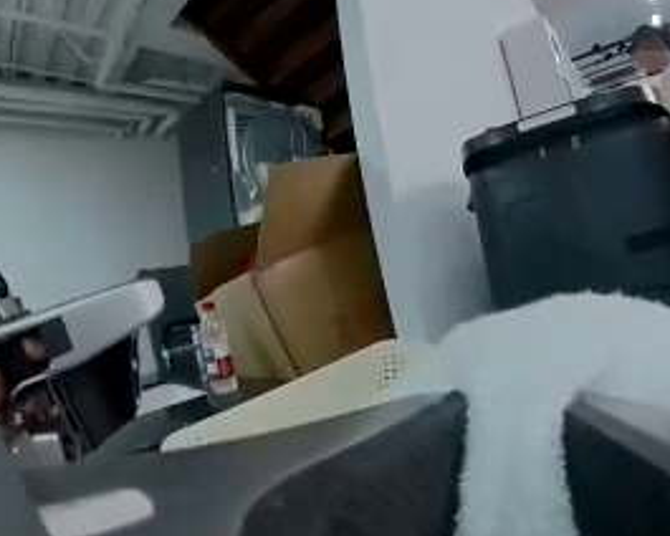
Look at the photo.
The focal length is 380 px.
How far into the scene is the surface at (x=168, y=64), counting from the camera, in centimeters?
267.6 cm.
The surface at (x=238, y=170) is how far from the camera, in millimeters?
1709 mm.
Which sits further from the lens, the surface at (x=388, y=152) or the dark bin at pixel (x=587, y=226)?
The surface at (x=388, y=152).
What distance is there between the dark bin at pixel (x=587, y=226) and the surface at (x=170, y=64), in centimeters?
299.0 cm.
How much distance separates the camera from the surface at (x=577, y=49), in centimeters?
463.6 cm.
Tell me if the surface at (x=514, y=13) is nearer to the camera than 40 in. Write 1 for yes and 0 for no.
0
